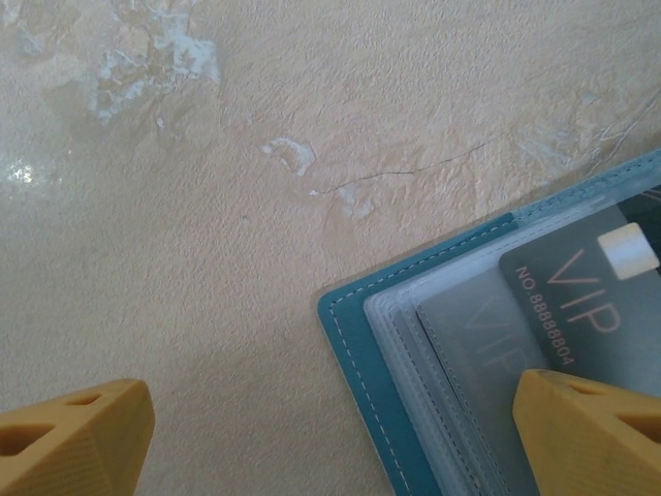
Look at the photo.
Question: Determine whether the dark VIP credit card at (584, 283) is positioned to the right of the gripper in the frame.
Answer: Yes

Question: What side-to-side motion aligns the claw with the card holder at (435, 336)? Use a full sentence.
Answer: The side offset from the fingertips to the card holder at (435, 336) works out to 1.1 inches right.

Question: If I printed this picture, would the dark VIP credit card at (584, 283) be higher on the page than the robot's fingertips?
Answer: Yes.

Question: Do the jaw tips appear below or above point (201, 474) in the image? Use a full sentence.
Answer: The jaw tips appear above point (201, 474) in the image.

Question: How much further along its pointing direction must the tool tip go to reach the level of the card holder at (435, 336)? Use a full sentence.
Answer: Along the gripper's pointing direction, the card holder at (435, 336) lies ahead of the fingertips by 0.6 inches.

